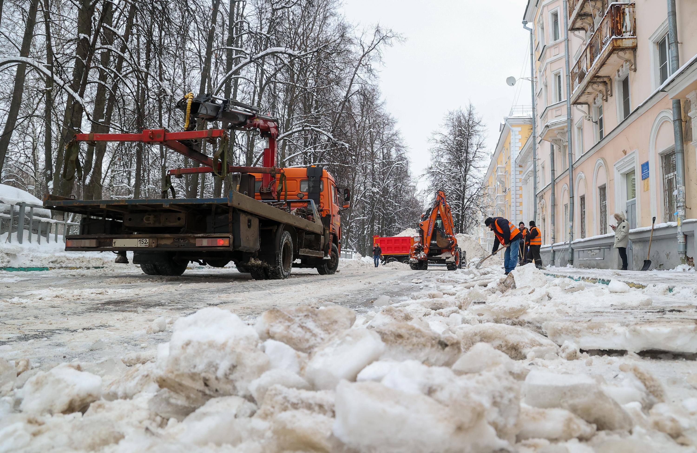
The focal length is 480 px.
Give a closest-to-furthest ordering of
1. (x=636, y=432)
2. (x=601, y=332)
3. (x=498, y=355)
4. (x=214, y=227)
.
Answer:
(x=636, y=432) → (x=498, y=355) → (x=601, y=332) → (x=214, y=227)

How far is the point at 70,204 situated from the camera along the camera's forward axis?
7.20m

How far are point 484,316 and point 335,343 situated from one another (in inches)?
70.5

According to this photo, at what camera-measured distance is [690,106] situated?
10930mm

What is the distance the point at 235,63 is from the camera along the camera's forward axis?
57.1ft

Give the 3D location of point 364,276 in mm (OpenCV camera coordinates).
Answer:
(366, 1141, 10953)

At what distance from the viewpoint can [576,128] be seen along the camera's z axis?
67.4 feet

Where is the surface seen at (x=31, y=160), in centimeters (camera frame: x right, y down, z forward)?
(-1387, -289, 2109)

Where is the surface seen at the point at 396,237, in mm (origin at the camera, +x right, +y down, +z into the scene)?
(2836, 660, 28266)

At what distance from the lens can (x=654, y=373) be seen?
1.77 meters

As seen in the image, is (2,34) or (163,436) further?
(2,34)

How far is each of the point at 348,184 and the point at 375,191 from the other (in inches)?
309

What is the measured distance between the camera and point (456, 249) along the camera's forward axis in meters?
20.3

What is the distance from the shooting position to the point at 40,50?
11383 mm

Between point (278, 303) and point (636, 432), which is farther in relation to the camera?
point (278, 303)

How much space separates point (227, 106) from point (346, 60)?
1148 centimetres

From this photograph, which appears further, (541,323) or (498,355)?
(541,323)

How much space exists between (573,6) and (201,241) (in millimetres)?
18783

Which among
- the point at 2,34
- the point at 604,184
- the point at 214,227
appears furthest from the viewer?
the point at 604,184

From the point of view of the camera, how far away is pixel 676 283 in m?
5.97

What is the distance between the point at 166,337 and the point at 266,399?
1.75 metres

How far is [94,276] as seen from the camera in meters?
8.18

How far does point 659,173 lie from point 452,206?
20.8m
